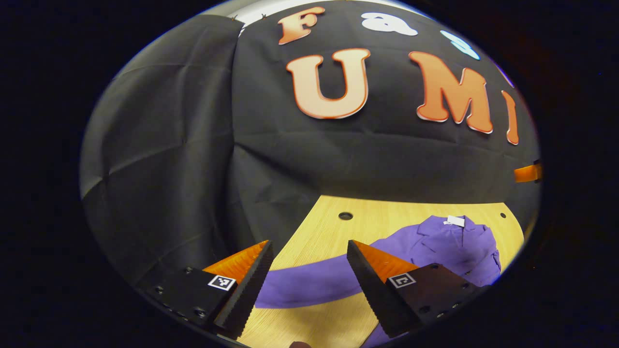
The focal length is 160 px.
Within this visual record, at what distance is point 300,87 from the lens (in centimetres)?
40.9

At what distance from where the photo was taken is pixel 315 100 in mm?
419

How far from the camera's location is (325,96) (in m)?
0.41

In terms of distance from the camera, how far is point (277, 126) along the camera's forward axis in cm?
50.9

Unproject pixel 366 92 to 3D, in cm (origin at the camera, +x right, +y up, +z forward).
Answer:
(16.2, 27.9, 35.7)

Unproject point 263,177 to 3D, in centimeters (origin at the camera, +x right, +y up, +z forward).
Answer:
(-19.1, 0.2, 62.5)

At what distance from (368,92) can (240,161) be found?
0.56 meters

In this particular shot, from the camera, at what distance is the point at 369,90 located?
1.164ft

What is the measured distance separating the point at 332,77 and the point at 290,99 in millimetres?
164

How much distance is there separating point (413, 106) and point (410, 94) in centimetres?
4.3

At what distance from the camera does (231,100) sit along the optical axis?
0.51 meters

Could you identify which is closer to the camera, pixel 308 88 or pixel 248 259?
pixel 248 259

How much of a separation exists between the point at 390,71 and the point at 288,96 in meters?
0.34

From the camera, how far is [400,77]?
0.29 m

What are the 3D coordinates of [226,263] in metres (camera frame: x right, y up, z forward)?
(-0.063, -0.073, 0.087)

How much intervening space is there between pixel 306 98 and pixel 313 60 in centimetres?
15.2

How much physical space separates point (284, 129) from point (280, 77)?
8.52 inches

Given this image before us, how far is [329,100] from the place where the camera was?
16.04 inches

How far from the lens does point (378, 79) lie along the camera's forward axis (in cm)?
32.5
